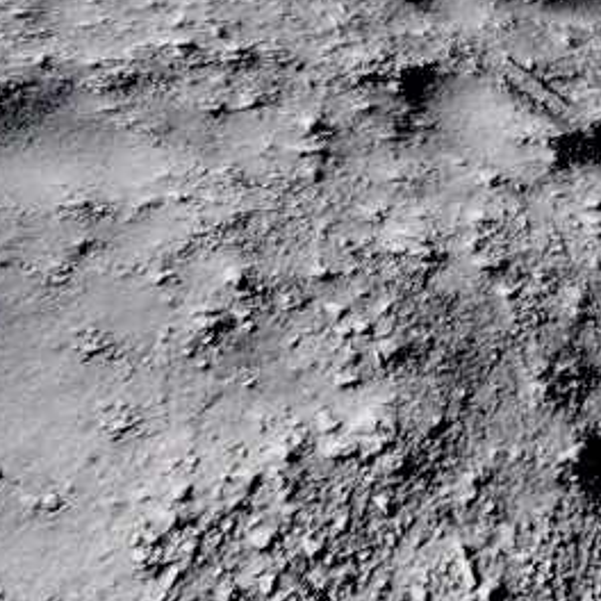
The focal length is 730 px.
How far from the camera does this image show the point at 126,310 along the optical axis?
9.10ft

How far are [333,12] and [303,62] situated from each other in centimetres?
81

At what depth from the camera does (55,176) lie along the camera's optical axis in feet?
11.1

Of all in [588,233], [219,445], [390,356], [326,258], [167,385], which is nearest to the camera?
[219,445]

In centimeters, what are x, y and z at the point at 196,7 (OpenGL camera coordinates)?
(-60, 171, -494)

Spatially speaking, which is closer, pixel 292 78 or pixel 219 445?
pixel 219 445

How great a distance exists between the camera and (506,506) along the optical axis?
2.20 m

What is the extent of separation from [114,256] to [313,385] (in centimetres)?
100

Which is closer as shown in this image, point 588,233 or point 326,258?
point 326,258

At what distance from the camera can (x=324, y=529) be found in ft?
6.87

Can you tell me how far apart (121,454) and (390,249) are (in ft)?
4.92

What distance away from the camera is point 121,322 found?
2723 millimetres

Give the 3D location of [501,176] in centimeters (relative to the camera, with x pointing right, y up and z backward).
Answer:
(102, 59, -377)

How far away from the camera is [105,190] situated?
3.35 m

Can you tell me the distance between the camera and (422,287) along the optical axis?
9.92 feet

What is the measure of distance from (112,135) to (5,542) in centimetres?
220

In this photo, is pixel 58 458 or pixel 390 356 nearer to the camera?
pixel 58 458

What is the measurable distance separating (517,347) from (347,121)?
5.74 ft

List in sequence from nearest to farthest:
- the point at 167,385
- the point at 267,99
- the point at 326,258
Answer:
1. the point at 167,385
2. the point at 326,258
3. the point at 267,99

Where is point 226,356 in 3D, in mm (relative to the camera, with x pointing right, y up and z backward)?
(-256, -215, -2630)

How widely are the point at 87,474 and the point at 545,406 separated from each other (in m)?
1.58

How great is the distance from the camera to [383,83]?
14.5ft

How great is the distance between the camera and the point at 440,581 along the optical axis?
1.98m
